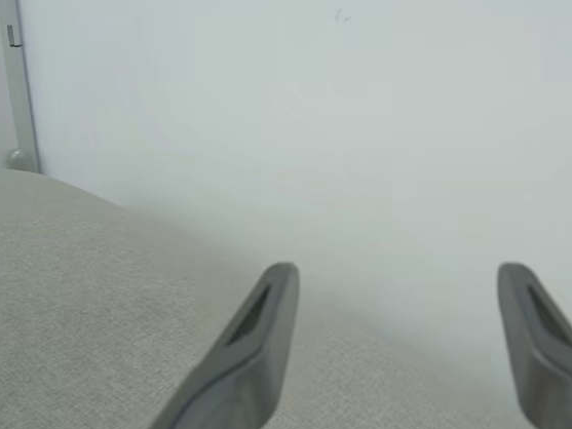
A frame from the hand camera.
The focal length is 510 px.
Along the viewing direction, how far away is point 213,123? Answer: 0.746 metres
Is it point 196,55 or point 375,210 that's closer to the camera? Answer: point 375,210
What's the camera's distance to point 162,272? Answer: 0.520 metres
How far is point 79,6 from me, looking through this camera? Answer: 0.878 metres
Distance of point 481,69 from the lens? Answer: 0.483 metres
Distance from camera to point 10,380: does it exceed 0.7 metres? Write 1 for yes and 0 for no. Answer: 0
